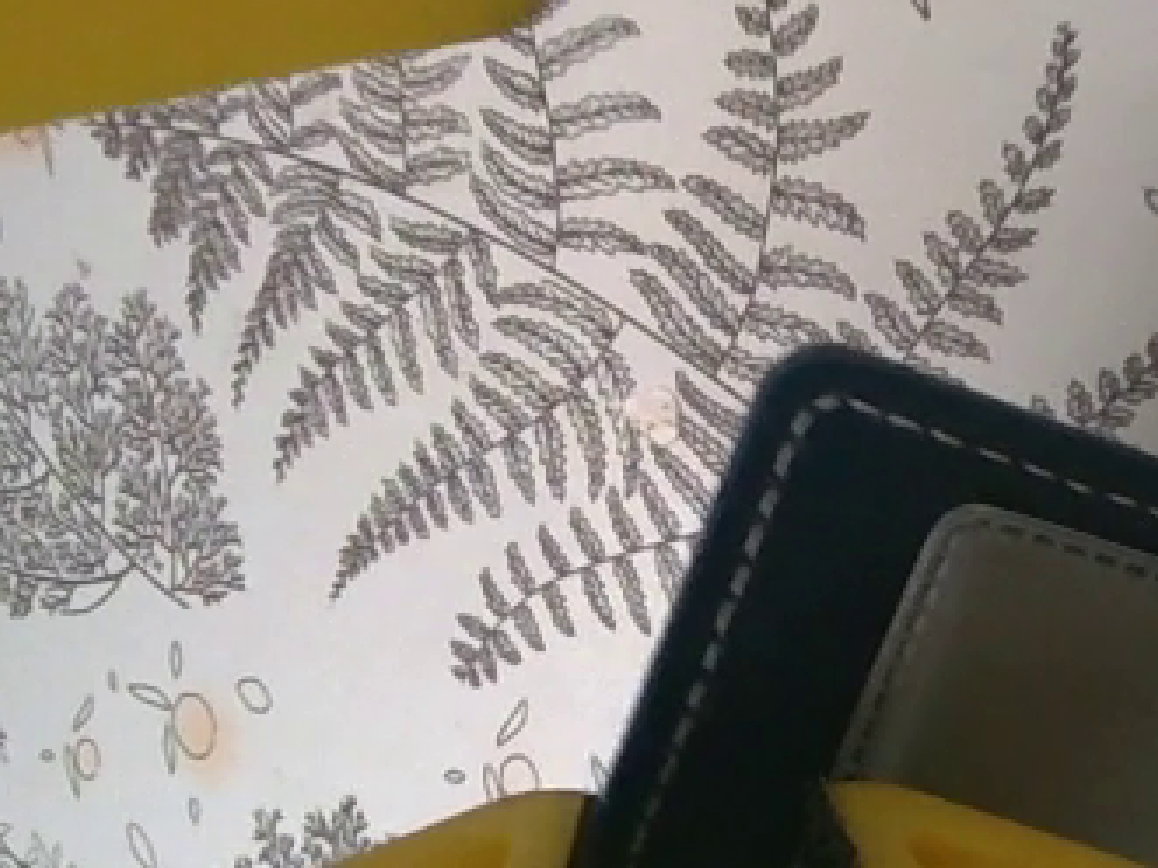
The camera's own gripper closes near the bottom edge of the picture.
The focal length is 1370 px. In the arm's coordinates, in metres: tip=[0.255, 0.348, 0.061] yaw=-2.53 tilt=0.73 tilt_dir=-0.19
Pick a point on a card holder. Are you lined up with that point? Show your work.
Card holder: at (963, 600)
Going straight down, the gripper lands at: (706, 848)
Error right in the picture ≈ 0.016 m
Error up in the picture ≈ 0.017 m
Picture right, in the arm's axes = (cos(yaw), sin(yaw)) = (cos(-2.53), sin(-2.53)) = (-0.819, -0.574)
Picture up, in the arm's axes = (-sin(yaw), cos(yaw)) = (0.574, -0.819)
Move = error right * picture right + error up * picture up = 0.016 * (-0.819, -0.574) + 0.017 * (0.574, -0.819) = (-0.003, -0.023) m
Target = tip + move = (0.255, 0.348) + (-0.003, -0.023) = (0.252, 0.325) m
Length of the move = sqrt((-0.003)^2 + (-0.023)^2) = 0.023 m
Lined up (within 0.02 m)? 0.023 >= 0.02, so no
